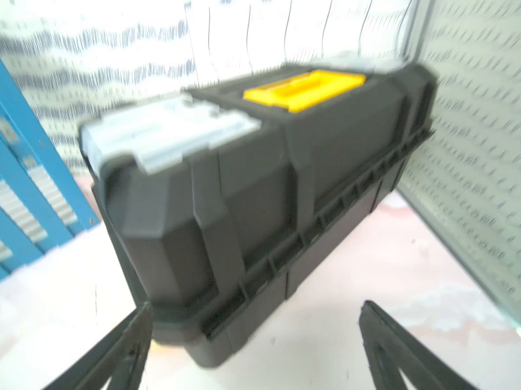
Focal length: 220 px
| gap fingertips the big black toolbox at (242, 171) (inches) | 3 |
